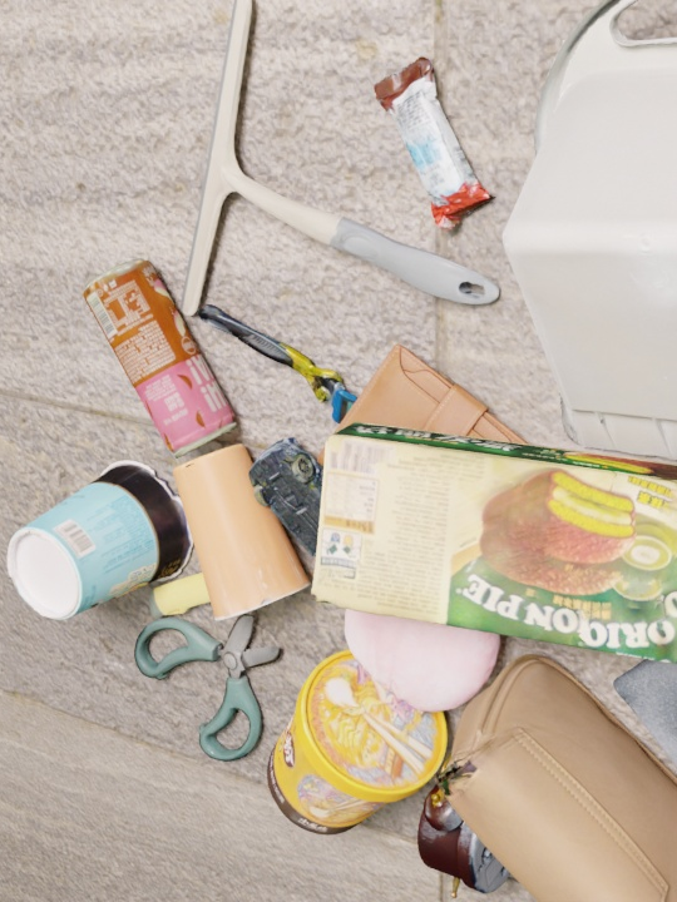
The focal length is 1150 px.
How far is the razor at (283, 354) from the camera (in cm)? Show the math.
Edge pixels: (205, 304), (347, 413)
True size parallel to the image plane ≈ 13.1 cm
Apparent size = √((347 - 205)² + (413 - 304)²) = 179 px
Depth = focal length × true size / apparent size = 1150 × 13.1 / 179 = 84.2 cm
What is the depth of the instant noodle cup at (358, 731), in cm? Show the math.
Edge pixels: (388, 692), (302, 828)
True size parallel to the image plane ≈ 12.4 cm
Apparent size = √((388 - 302)² + (828 - 692)²) = 161 px
Depth = focal length × true size / apparent size = 1150 × 12.4 / 161 = 88.6 cm
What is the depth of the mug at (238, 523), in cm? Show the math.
Edge pixels: (202, 455), (265, 606)
True size parallel to the image plane ≈ 12.7 cm
Apparent size = √((265 - 202)² + (606 - 455)²) = 164 px
Depth = focal length × true size / apparent size = 1150 × 12.7 / 164 = 89.1 cm
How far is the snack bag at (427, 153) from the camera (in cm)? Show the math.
Edge pixels: (400, 71), (467, 212)
True size parallel to the image plane ≈ 9.9 cm
Apparent size = √((467 - 400)² + (212 - 71)²) = 156 px
Depth = focal length × true size / apparent size = 1150 × 9.9 / 156 = 73.0 cm
